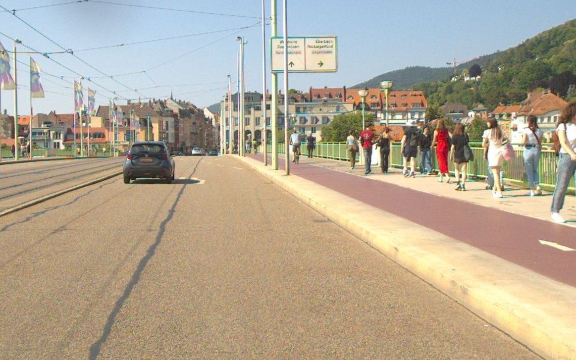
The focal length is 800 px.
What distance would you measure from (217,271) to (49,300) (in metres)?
2.29

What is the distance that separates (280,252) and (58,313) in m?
4.40

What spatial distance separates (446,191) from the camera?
18.3m

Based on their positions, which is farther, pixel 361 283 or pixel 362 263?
pixel 362 263

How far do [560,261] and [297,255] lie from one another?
3.34 meters

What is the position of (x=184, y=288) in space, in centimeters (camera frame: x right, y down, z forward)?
(-105, 104, 813)

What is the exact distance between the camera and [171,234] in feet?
41.0

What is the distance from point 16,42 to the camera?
237ft

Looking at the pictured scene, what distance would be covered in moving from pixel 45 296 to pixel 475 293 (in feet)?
13.2

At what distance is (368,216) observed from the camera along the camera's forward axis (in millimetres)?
13495

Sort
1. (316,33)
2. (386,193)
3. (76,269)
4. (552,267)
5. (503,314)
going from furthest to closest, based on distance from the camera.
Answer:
(316,33) → (386,193) → (76,269) → (552,267) → (503,314)

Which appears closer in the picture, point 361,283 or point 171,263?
point 361,283

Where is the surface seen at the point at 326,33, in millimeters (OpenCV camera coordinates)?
(1763, -6338, 36315)

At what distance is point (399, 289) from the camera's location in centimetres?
814

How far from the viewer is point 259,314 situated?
7.00 meters

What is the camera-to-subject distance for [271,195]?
2094cm

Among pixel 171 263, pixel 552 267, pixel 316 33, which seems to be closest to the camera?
pixel 552 267

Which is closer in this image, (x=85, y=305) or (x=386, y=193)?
(x=85, y=305)

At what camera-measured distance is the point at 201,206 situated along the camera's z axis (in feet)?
57.9

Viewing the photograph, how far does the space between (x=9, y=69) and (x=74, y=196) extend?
168 feet

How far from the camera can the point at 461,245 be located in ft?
32.4

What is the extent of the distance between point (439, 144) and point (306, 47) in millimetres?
14533

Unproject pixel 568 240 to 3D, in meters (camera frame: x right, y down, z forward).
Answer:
(3.42, 0.70, 10.06)
